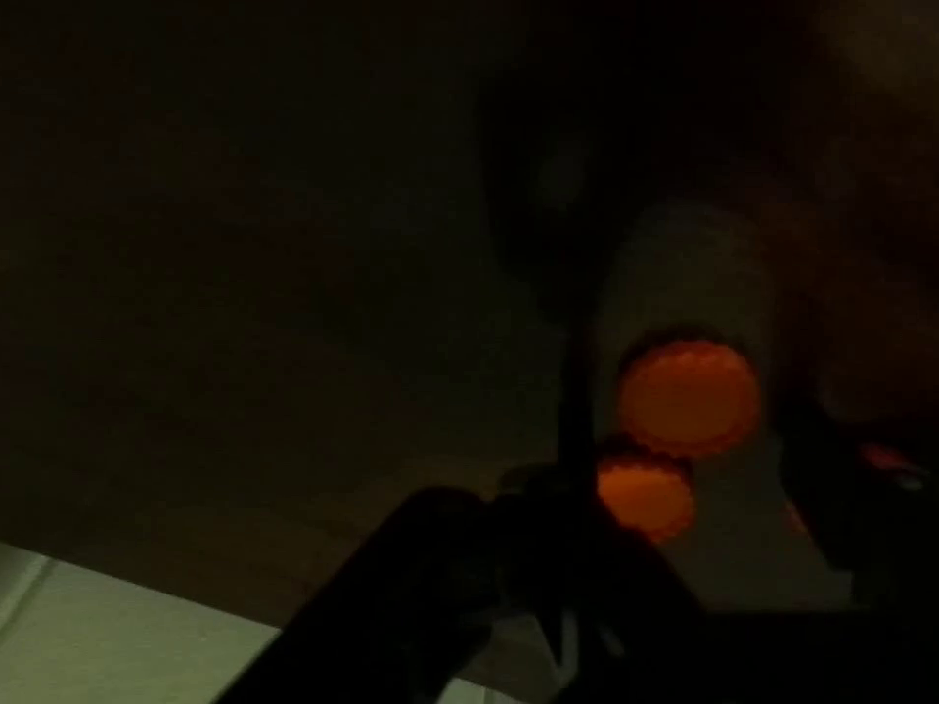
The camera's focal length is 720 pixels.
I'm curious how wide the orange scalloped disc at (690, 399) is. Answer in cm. 3.0 cm
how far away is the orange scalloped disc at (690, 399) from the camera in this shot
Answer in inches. 6.0 in
